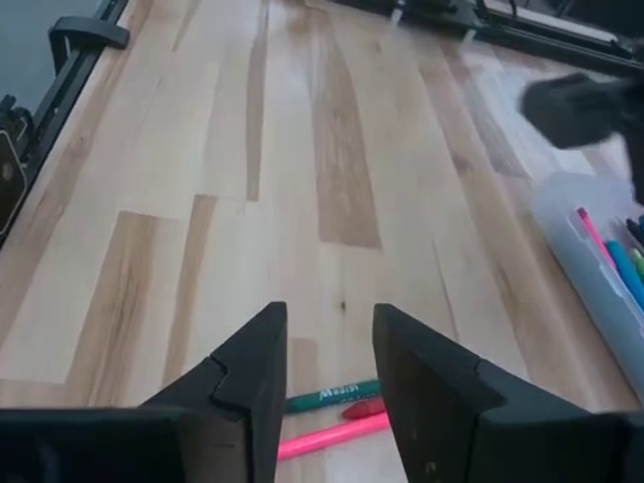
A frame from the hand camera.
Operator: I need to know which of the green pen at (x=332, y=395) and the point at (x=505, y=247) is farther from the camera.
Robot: The point at (x=505, y=247) is the farther one.
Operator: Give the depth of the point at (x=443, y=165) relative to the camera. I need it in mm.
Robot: 401 millimeters, roughly.
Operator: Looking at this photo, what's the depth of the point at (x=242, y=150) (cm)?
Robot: That's 33.5 centimeters.
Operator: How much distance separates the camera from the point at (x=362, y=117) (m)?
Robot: Roughly 0.413 meters.
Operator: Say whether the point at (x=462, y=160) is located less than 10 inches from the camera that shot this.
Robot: No
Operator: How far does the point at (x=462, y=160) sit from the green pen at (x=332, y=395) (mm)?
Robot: My estimate is 274 millimeters.
